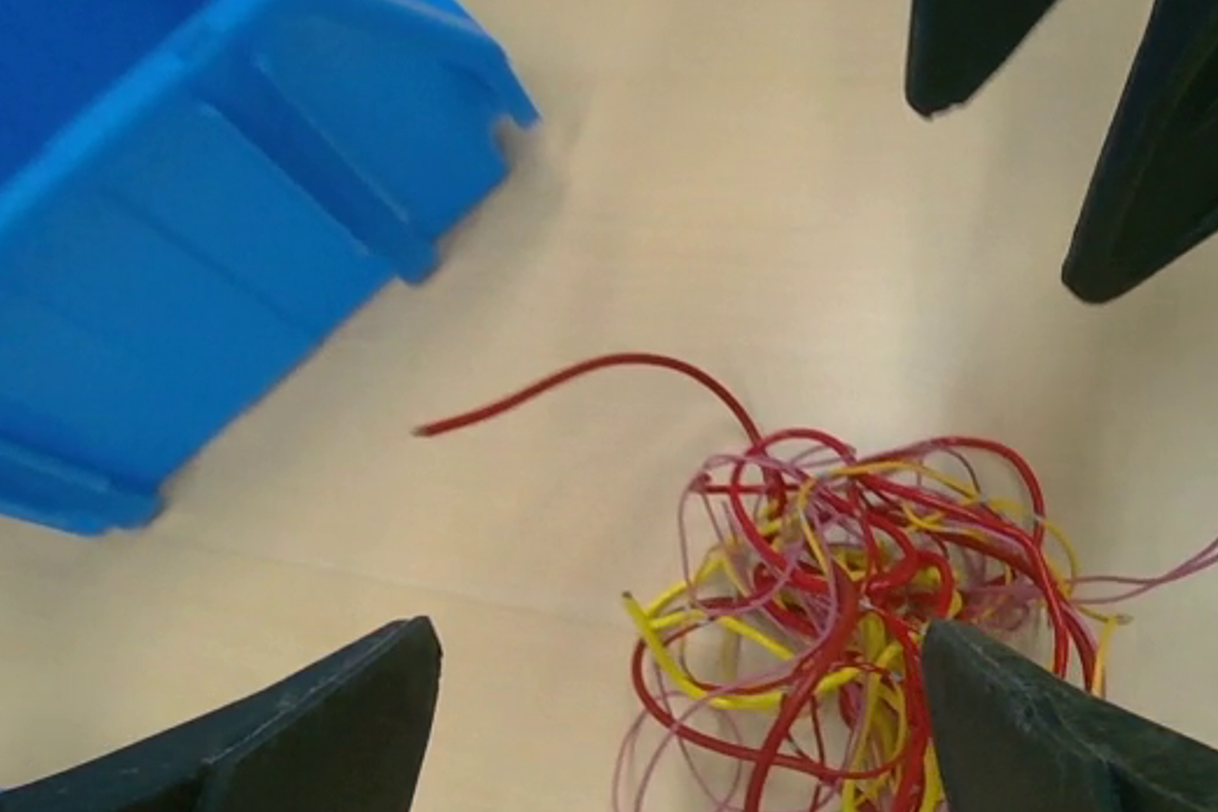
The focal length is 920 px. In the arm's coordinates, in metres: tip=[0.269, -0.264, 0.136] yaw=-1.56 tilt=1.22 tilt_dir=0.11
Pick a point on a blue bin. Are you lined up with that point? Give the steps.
Blue bin: at (211, 150)
Going straight down, the gripper lands at: (792, 709)
Error right in the picture ~ -0.141 m
Error up in the picture ~ 0.148 m
Picture right, in the arm's axes = (cos(yaw), sin(yaw)) = (cos(-1.56), sin(-1.56)) = (0.011, -1.000)
Picture up, in the arm's axes = (-sin(yaw), cos(yaw)) = (1.000, 0.011)
Move = error right * picture right + error up * picture up = -0.141 * (0.011, -1.000) + 0.148 * (1.000, 0.011) = (0.146, 0.143) m
Target = tip + move = (0.269, -0.264) + (0.146, 0.143) = (0.415, -0.121) m
Distance to move = sqrt(0.146**2 + 0.143**2) = 0.204 m
Lined up (within 0.02 m)? 0.204 >= 0.02, so no
